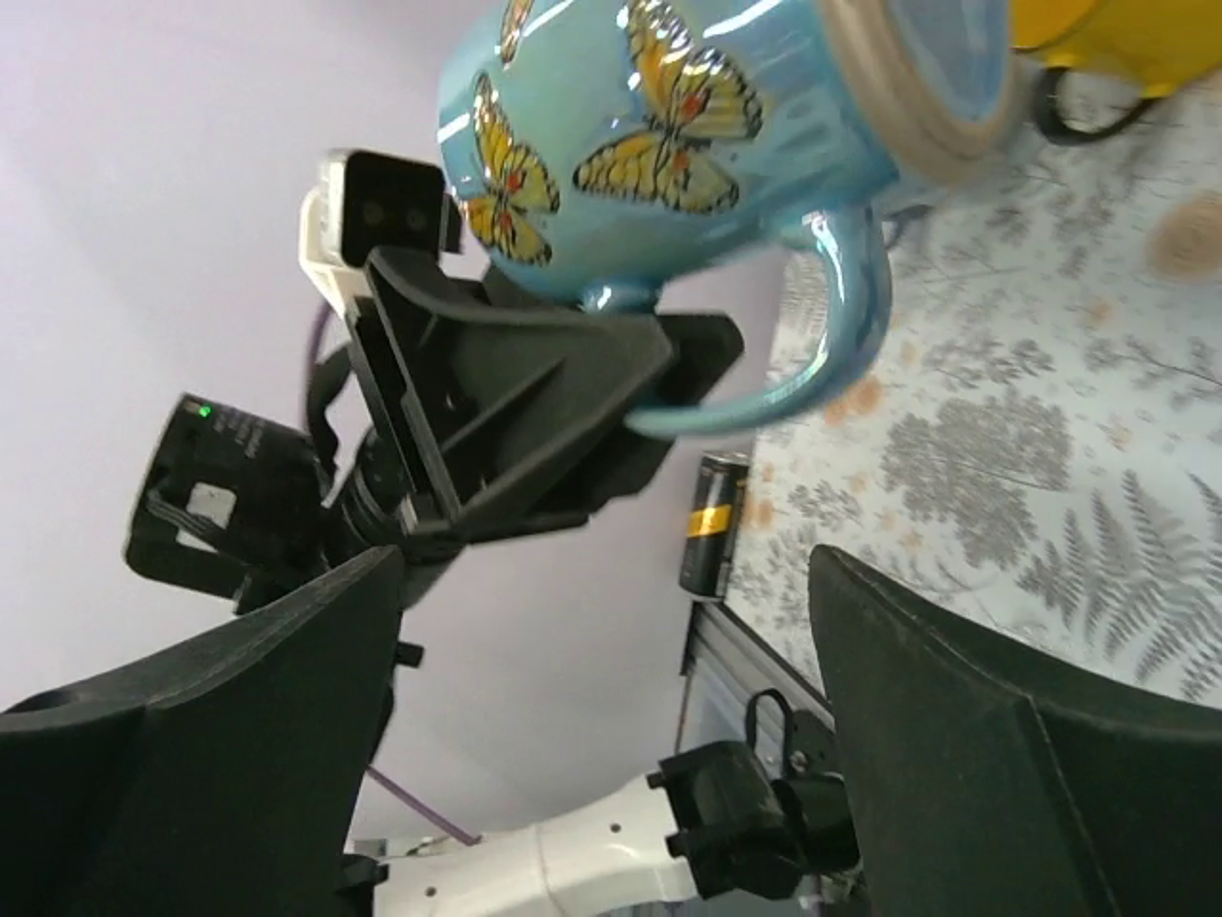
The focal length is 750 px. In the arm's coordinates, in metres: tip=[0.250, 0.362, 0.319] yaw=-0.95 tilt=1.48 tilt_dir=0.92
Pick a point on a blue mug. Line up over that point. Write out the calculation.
Blue mug: at (631, 142)
Spot straight below the gripper: right of the image
Offset right in the image ~ 0.027 m (measured in the arm's xy plane; from this camera angle, the point appears left of the landing spot)
Offset up in the image ~ 0.081 m
Image right, in the arm's axes = (cos(yaw), sin(yaw)) = (cos(-0.95), sin(-0.95)) = (0.582, -0.813)
Image up, in the arm's axes = (-sin(yaw), cos(yaw)) = (0.813, 0.582)
Move = offset right * image right + offset up * image up = 0.027 * (0.582, -0.813) + 0.081 * (0.813, 0.582) = (0.082, 0.025) m
New position = tip + move = (0.250, 0.362) + (0.082, 0.025) = (0.332, 0.387) m
Length of the move = sqrt(0.082**2 + 0.025**2) = 0.086 m
Already lined up (within 0.02 m)? 0.086 >= 0.02, so no
